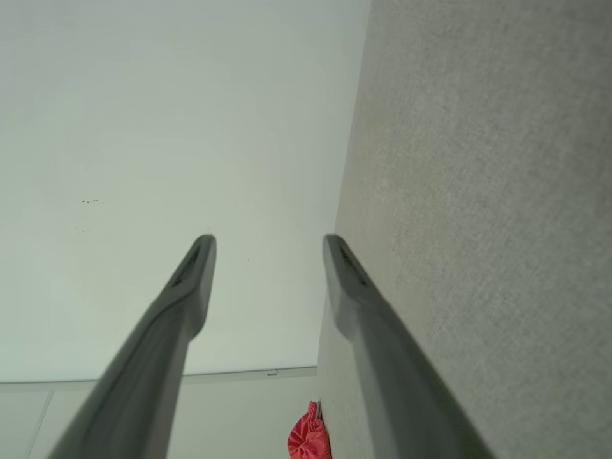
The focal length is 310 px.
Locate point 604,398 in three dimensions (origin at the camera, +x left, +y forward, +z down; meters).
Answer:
(-0.115, 0.128, 0.065)

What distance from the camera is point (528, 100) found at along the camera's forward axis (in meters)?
0.15

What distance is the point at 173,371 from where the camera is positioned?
71 millimetres

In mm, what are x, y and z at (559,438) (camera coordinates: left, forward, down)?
(-113, 146, 93)

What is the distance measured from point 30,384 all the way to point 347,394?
1.12m

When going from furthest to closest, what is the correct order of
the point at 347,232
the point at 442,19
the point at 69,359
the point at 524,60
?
the point at 69,359 → the point at 347,232 → the point at 442,19 → the point at 524,60

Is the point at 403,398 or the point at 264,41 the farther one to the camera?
the point at 264,41

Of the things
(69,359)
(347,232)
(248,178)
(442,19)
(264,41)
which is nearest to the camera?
(442,19)

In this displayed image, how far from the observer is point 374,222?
325 mm

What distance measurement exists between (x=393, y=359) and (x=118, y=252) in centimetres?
82.9

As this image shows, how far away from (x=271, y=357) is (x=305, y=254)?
49.8 cm

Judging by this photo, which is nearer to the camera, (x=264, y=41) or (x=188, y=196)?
(x=264, y=41)

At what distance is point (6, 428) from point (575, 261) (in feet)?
4.39

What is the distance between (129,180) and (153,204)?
0.241 feet

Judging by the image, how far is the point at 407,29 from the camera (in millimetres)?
246

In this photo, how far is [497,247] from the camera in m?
0.17

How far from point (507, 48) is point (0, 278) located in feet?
3.62

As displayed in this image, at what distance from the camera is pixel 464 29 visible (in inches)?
7.31

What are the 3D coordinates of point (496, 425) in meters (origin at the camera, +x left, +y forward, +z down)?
(-0.104, 0.179, 0.107)

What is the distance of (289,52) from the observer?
527mm

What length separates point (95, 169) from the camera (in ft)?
1.98

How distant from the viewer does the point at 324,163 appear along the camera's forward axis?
666 millimetres
